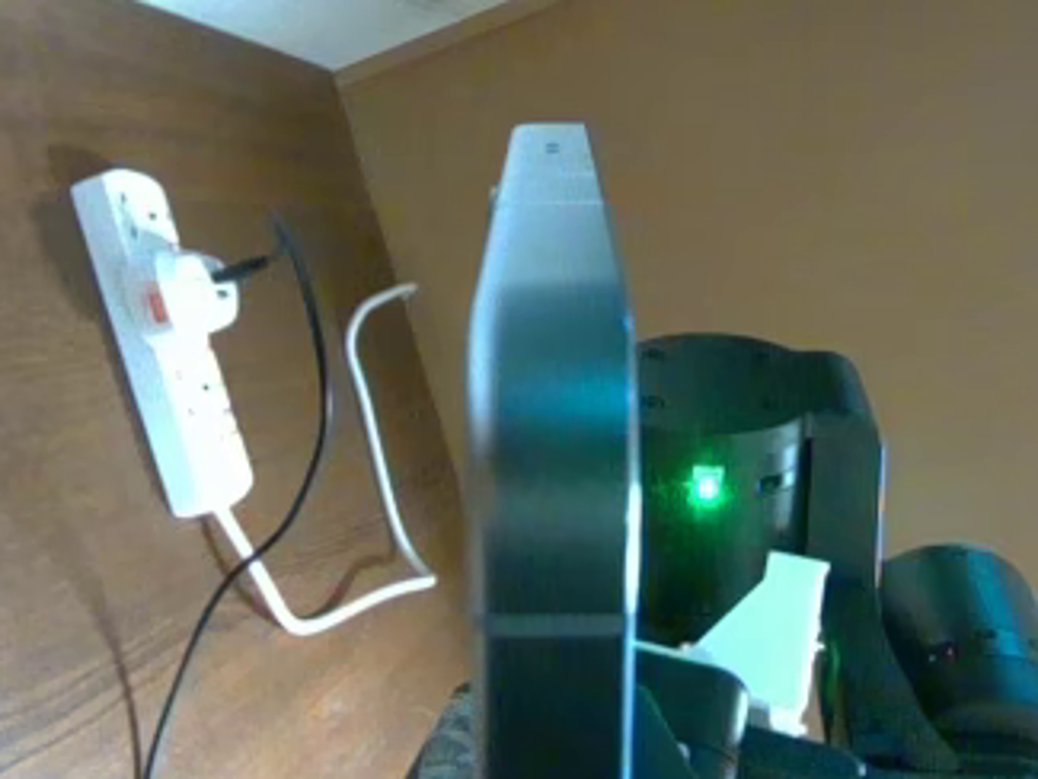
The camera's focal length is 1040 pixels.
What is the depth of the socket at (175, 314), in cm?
61.7
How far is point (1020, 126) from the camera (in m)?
0.871
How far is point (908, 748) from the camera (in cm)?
25.4
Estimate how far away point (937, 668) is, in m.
0.270
